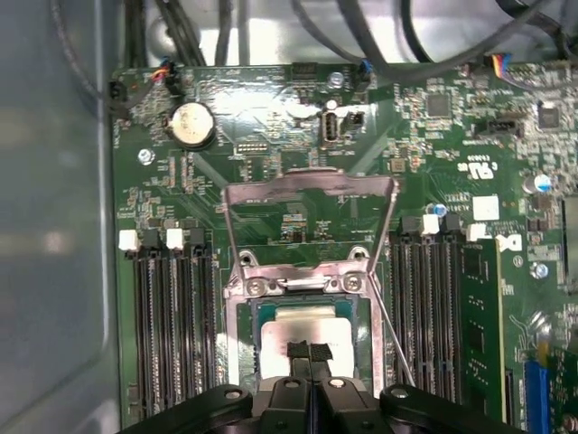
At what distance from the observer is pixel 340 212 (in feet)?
0.586

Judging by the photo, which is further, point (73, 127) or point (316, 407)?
point (73, 127)

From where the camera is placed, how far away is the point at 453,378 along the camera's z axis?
17.7 cm

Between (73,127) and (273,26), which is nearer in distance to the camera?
(73,127)

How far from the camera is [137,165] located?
0.175 m

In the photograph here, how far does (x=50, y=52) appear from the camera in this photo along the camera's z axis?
132 mm

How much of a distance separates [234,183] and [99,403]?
4.64 inches

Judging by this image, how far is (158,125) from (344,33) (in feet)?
0.364

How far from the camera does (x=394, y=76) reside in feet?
0.537

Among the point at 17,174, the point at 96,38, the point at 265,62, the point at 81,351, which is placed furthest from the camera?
the point at 265,62

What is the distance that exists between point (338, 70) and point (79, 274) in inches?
5.99

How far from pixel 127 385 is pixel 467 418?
150mm

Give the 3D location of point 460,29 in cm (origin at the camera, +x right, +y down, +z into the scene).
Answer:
(9.5, -10.7, 19.6)

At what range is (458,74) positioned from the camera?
183 mm

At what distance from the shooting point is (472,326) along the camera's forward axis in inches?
6.50

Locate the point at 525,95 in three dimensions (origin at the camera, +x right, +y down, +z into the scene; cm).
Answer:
(12.3, -6.5, 18.4)

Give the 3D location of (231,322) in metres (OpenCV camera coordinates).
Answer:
(-0.028, 0.049, 0.174)

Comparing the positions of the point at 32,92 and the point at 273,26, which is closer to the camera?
the point at 32,92

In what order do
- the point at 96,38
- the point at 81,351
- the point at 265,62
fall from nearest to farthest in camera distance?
1. the point at 81,351
2. the point at 96,38
3. the point at 265,62

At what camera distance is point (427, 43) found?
19.5 centimetres

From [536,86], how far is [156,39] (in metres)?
0.202

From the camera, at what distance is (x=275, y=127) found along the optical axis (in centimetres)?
17.8

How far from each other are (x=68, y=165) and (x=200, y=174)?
2.21 inches
